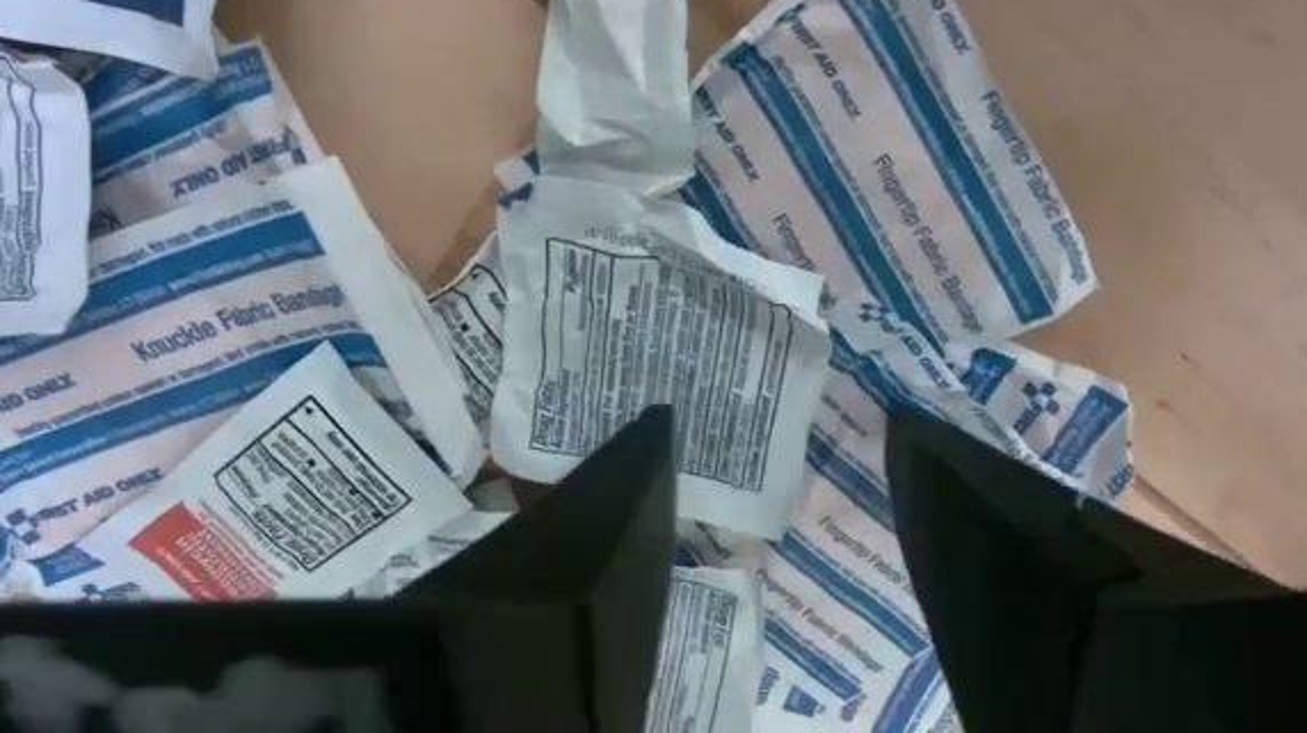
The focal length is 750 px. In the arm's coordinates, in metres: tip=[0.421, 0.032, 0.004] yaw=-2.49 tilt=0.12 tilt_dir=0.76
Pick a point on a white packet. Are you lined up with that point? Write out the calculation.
White packet: at (42, 106)
Going straight down, the gripper lands at: (804, 439)
Error right in the picture ≈ -0.098 m
Error up in the picture ≈ 0.048 m
Picture right, in the arm's axes = (cos(yaw), sin(yaw)) = (cos(-2.49), sin(-2.49)) = (-0.795, -0.606)
Picture up, in the arm's axes = (-sin(yaw), cos(yaw)) = (0.606, -0.795)
Move = error right · picture right + error up · picture up = -0.098 · (-0.795, -0.606) + 0.048 · (0.606, -0.795) = (0.107, 0.021) m
Goal = tip + move = (0.421, 0.032) + (0.107, 0.021) = (0.528, 0.053) m
Distance to move = √(0.107² + 0.021²) = 0.109 m
Lined up (within 0.02 m)? 0.109 ≥ 0.02, so no
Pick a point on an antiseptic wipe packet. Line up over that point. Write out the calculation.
Antiseptic wipe packet: at (656, 318)
Going straight down, the gripper lands at: (804, 439)
Error right in the picture ≈ -0.021 m
Error up in the picture ≈ 0.019 m
Picture right, in the arm's axes = (cos(yaw), sin(yaw)) = (cos(-2.49), sin(-2.49)) = (-0.795, -0.606)
Picture up, in the arm's axes = (-sin(yaw), cos(yaw)) = (0.606, -0.795)
Move = error right · picture right + error up · picture up = -0.021 · (-0.795, -0.606) + 0.019 · (0.606, -0.795) = (0.028, -0.002) m
Goal = tip + move = (0.421, 0.032) + (0.028, -0.002) = (0.449, 0.030) m
Distance to move = √(0.028² + (-0.002)²) = 0.028 m
Lined up already (within 0.02 m)? 0.028 ≥ 0.02, so no
